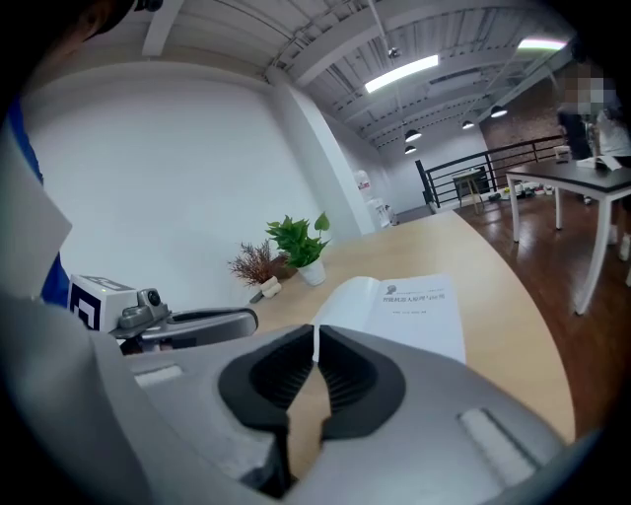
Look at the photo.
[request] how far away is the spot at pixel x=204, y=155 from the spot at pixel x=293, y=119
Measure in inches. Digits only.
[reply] 42.7
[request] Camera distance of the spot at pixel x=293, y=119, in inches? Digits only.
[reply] 49.3
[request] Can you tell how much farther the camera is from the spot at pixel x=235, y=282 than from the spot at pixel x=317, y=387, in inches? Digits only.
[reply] 20.5
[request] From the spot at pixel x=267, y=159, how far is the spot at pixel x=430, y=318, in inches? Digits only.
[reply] 53.3
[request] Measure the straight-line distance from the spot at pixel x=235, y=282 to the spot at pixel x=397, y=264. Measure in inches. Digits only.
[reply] 30.0
